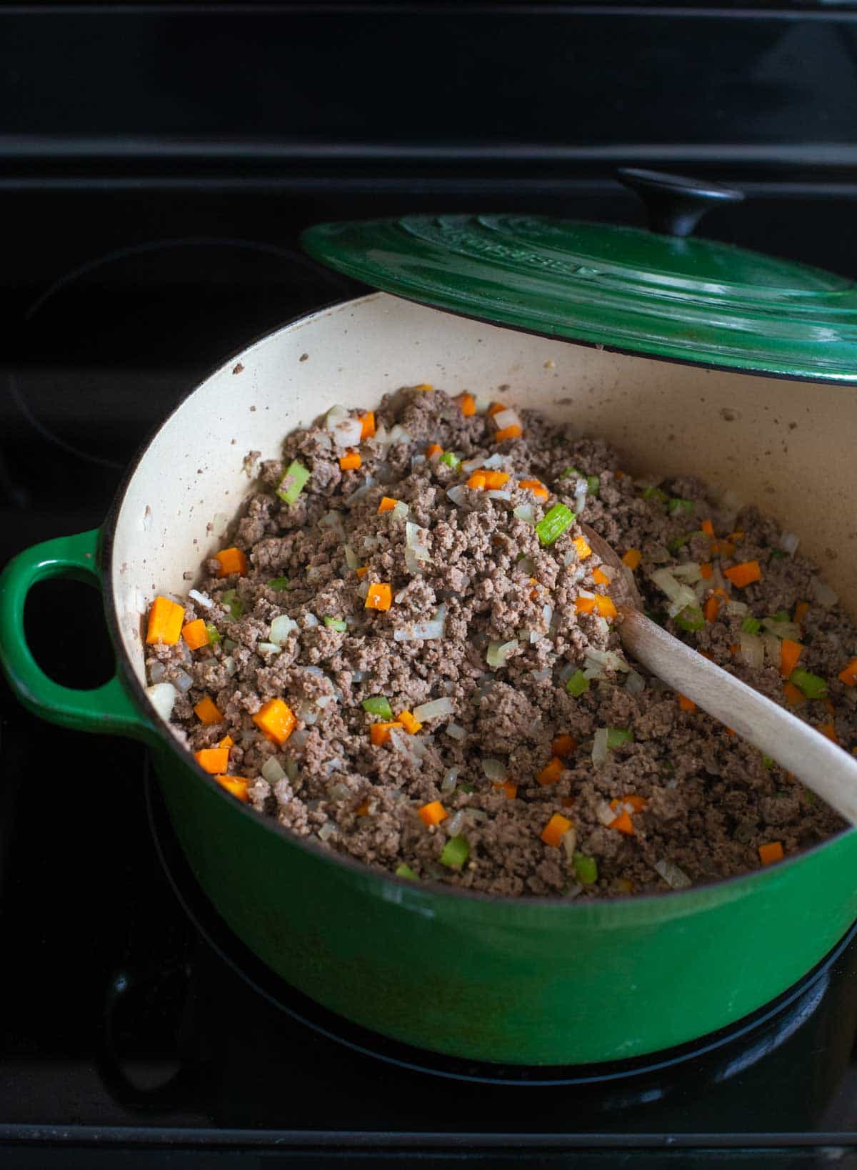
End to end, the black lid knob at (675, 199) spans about 5 cm.
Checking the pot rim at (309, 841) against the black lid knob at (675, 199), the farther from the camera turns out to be the black lid knob.
